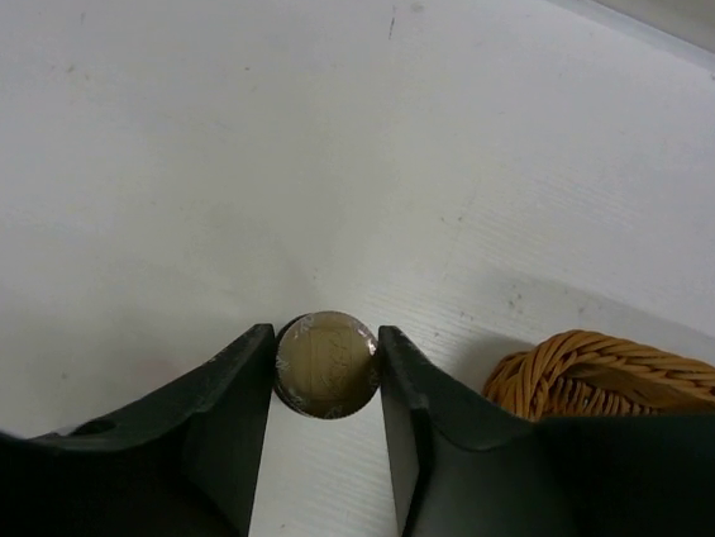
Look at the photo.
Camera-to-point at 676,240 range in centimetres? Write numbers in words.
thirty-two centimetres
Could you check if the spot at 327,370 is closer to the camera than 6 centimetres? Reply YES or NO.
NO
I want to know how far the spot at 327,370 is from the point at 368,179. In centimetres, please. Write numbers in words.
nineteen centimetres
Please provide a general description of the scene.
A two-fingered gripper is positioned above a pale, marked surface with a round-ended, golden-brown object between its fingers. Part of a brown woven basket is visible at the lower right.
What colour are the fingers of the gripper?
Black or dark grey
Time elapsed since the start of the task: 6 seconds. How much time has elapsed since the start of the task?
6 seconds have elapsed since the start of the task.
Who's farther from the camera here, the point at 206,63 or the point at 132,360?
the point at 206,63
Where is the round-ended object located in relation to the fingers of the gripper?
The round-ended object is between the two fingers of the gripper.
